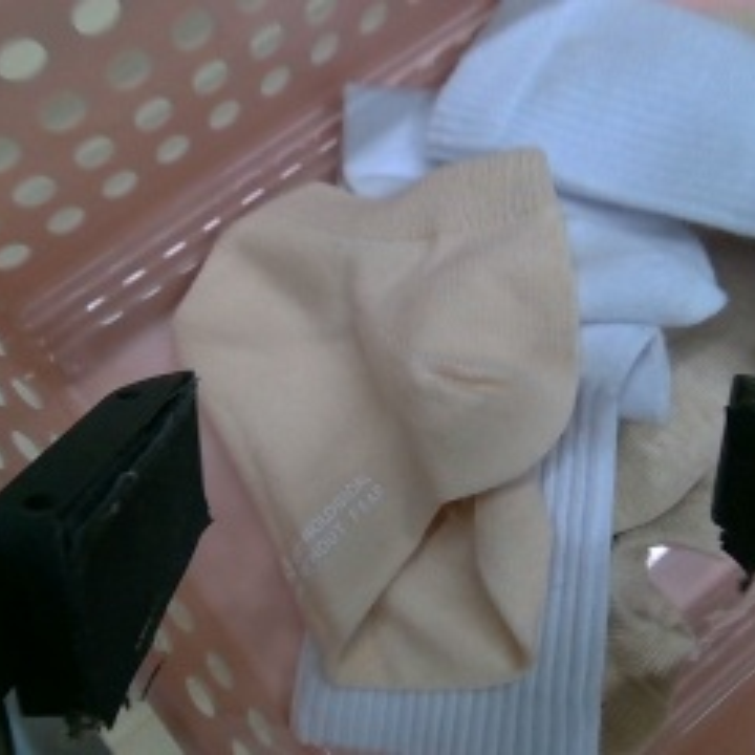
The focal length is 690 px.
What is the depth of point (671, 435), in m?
0.156
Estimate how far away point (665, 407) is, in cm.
15.2
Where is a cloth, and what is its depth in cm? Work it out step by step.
Location: (372, 322)
Endpoints: (357, 201), (438, 688)
Apparent size = √((438 - 357)² + (688 - 201)²) = 494 px
Physical size ≈ 11.4 cm
Depth = focal length · physical size / apparent size = 690 · 11.4 / 494 = 15.9 cm
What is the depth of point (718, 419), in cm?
15.8
